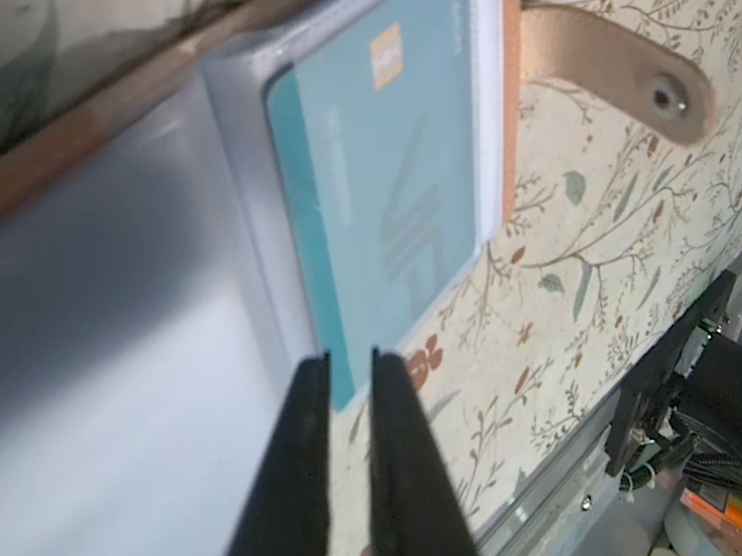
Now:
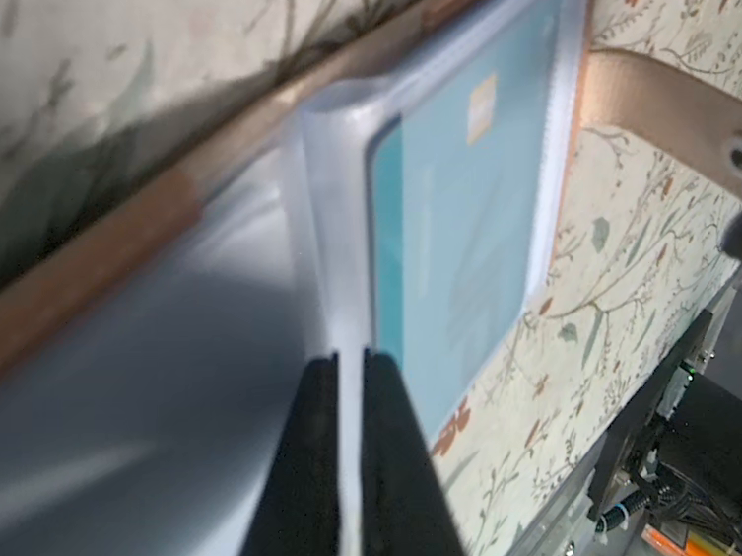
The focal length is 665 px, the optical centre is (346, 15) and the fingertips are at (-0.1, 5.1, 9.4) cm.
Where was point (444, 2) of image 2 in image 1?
out of view
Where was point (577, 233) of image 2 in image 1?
[546, 184]
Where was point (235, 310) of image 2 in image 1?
[145, 226]
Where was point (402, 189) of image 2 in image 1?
[305, 127]
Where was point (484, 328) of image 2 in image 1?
[430, 264]
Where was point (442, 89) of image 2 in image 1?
[337, 38]
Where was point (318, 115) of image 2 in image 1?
[217, 62]
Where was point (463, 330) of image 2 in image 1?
[404, 263]
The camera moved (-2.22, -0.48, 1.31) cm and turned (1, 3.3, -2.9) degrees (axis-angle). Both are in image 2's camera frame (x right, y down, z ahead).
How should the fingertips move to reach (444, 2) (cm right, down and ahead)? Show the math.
In image 1: out of view, so can't triangulate
Estimated depth ≈ 10.5 cm
Right of the camera = (x - centre x) * depth / focal length = (444 - 346) * 10.5 / 665 = 1.5 cm
Down from the camera = (y - centre y) * depth / focal length = (2 - 15) * 10.5 / 665 = -0.2 cm
Offset = (right, down, depth) - fingertips = (1.5, -0.2, 10.5) - (-0.1, 5.1, 9.4) = (1.6, -5.3, 1.1) cm
Is that point where the fingertips would close? no
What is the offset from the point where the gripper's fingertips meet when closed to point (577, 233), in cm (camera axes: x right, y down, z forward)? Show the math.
In image 1: (546, 184)
Lens distortion: small
Without the rotation = (546, 184) rotated by (-1, -3.3, 2.9) degrees = (497, 203)
Shift in x = 497 - 577 = -80 px
Pixels from centre = 497 - 346 = 151 px
Depth = (focal length * move right - pixels from centre * move ahead) / shift = (665 * (-2.22) - 151 * 1.31) / (-80) = (-1476.3 - 197.81) / (-80) = -1674.11 / (-80) = 20.9 cm
Right of the camera ≈ 7.3 cm
Down from the camera ≈ 6.4 cm
Offset = (right, down, depth) - fingertips = (7.3, 6.4, 20.9) - (-0.1, 5.1, 9.4) = (7.4, 1.3, 11.5) cm
Is that point where the fingertips would close? no
